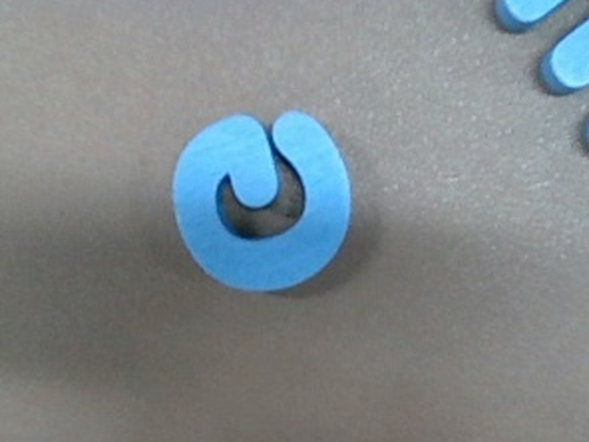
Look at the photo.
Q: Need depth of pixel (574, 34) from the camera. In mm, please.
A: 133
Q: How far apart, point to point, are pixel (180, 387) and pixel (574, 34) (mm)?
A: 94
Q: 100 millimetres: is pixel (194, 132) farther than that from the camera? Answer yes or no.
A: Yes
